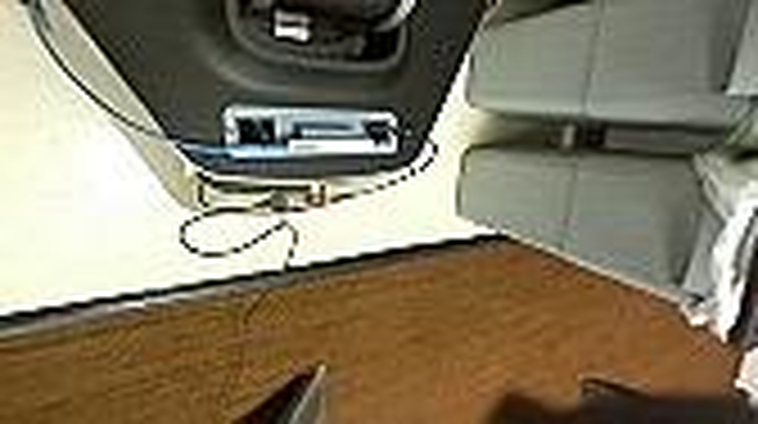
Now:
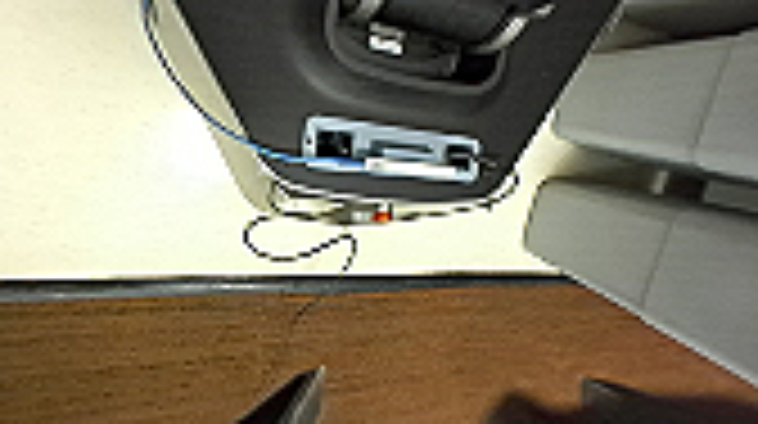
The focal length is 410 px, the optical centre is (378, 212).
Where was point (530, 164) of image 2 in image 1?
[448, 133]
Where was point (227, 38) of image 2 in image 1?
[129, 37]
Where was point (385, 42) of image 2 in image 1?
[289, 28]
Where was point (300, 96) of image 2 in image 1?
[213, 89]
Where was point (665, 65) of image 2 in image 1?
[552, 30]
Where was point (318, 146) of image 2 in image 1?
[241, 136]
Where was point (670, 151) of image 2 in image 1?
[565, 106]
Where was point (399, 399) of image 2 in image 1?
[363, 377]
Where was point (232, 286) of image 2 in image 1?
[176, 295]
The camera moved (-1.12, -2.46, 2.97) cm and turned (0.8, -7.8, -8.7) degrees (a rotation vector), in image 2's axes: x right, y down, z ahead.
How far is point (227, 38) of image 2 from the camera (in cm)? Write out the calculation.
Same point in image 1: (129, 37)
Lens distortion: small
Without the rotation = (129, 37) rotated by (-0.8, 7.8, 8.7) degrees = (227, 26)
Shift in y = 26 − 38 = -12 px
Pixels from centre = 26 − 212 = -186 px
Depth = (focal length × move down − pixels from centre × move ahead) / shift = (410 × (-2.46) − (-186) × 2.97) / (-12) = (-1008.6 − (-552.42)) / (-12) = -456.18 / (-12) = 38.0 cm
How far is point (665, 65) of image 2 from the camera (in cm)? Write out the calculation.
Same point in image 1: (552, 30)
Lens distortion: small
Without the rotation = (552, 30) rotated by (-0.8, 7.8, 8.7) degrees = (649, 58)
Shift in x = 649 − 665 = -16 px
Pixels from centre = 649 − 378 = 271 px
Depth = (focal length × move right − pixels from centre × move ahead) / shift = (410 × (-1.12) − 271 × 2.97) / (-16) = (-459.2 − 804.87) / (-16) = -1264.07 / (-16) = 79.0 cm
